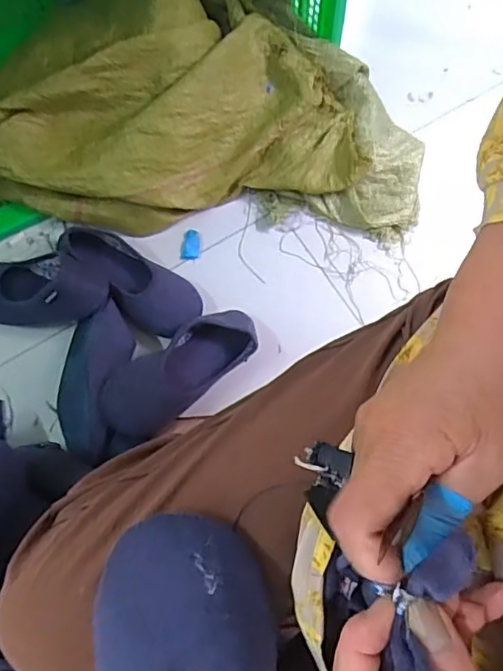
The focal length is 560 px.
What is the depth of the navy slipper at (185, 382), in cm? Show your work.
Edges: (111, 428), (245, 314)
Real span across the line of sight ~ 24.5 cm
Span in pixels = sqrt((245 - 111)**2 + (428 - 314)**2) = 176 px
Depth = focal length * real span / span in pixels = 560 * 24.5 / 176 = 78.0 cm
